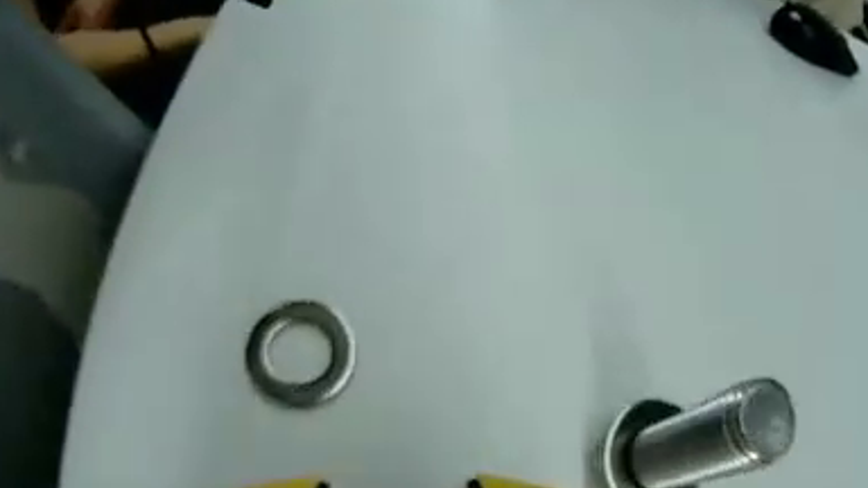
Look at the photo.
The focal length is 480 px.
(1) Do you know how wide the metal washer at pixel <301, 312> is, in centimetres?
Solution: The true width of the metal washer at pixel <301, 312> is 3.5 centimetres.
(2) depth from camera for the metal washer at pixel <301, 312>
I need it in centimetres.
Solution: In this image, the depth of the metal washer at pixel <301, 312> is roughly 15.7 centimetres.
